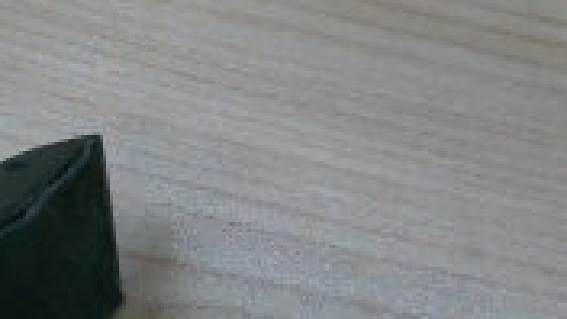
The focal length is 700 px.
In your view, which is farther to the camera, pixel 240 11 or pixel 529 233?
pixel 240 11

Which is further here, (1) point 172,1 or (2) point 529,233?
(1) point 172,1

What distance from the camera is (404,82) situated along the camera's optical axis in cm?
11.3

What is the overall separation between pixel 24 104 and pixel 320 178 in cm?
5.1

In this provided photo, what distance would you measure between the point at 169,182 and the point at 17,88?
0.032m

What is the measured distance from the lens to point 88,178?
8.2cm

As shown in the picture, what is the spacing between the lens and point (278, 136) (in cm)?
11.2

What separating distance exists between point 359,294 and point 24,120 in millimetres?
61

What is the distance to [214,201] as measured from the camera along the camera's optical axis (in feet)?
0.359

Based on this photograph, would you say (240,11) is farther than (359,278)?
Yes

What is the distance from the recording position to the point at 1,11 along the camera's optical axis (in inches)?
5.14

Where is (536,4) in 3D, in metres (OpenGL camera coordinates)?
(0.044, 0.027, -0.115)

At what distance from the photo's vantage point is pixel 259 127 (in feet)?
0.372

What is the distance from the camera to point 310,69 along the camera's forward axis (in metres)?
0.116

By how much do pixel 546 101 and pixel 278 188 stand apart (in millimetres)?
45

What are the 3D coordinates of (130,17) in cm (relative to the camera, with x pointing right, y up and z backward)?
(-2.6, 2.5, -12.5)

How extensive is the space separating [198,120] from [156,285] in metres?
0.026

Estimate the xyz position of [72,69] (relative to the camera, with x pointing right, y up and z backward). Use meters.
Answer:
(-0.035, 0.015, -0.123)

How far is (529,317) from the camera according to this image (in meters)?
0.096

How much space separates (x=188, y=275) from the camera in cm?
10.6

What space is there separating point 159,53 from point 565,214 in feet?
0.233
